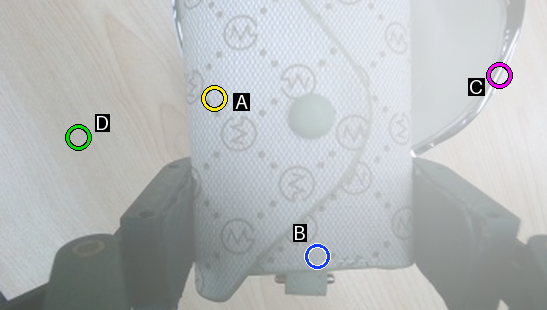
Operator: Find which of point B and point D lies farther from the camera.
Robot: Point D.
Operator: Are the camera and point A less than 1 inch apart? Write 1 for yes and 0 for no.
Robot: 0
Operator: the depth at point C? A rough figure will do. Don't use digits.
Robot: Five inches.
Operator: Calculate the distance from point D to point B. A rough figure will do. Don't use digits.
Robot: Seven inches.
